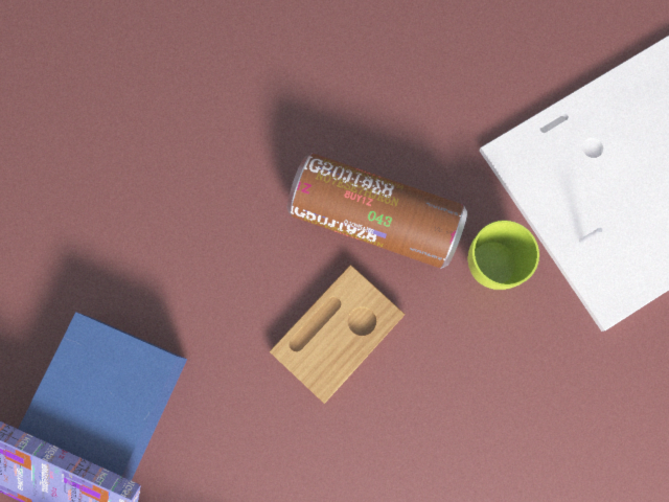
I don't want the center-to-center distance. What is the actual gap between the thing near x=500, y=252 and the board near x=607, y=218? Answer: 2.3 cm
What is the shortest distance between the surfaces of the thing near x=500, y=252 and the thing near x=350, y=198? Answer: 1.1 cm
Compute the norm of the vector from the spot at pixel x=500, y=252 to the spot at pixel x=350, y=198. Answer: 13.6 cm
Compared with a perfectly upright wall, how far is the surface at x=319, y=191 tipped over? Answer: 74°
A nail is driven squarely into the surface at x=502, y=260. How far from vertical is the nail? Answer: 0°
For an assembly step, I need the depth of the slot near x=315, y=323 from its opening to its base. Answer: 0.4 cm
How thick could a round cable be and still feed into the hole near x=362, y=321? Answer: 2.3 cm
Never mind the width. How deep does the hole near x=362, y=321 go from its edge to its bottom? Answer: 0.6 cm
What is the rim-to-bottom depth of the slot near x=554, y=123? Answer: 0.6 cm
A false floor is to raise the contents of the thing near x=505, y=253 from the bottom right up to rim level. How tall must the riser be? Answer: 4.4 cm
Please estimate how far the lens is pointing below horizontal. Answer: 79°
